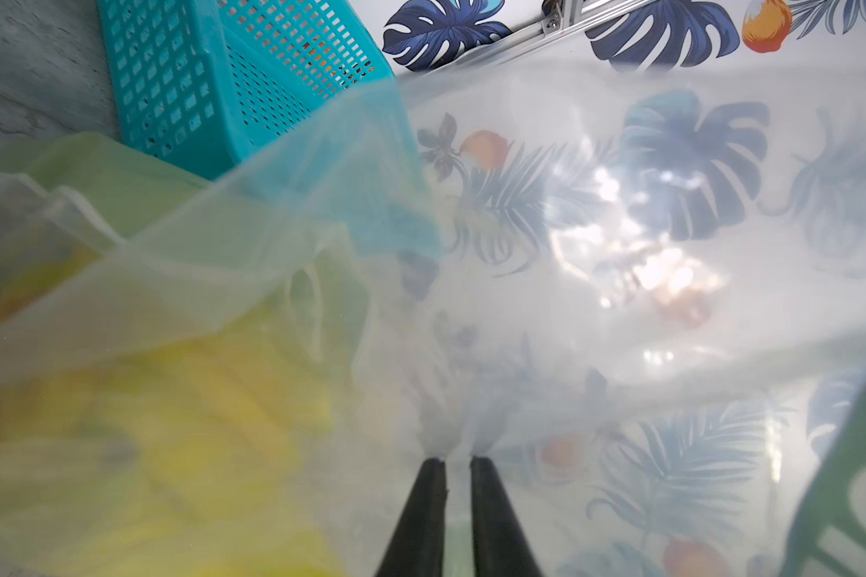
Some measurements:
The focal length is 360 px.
<question>The gripper must shift which way to line up with the teal basket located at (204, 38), left or right? Reply in plain English.</question>
<answer>The teal basket? left.</answer>
<question>What forward advance puts the fingertips level with the teal basket in meters? Reply in plain English.</question>
<answer>Something like 0.123 m.</answer>
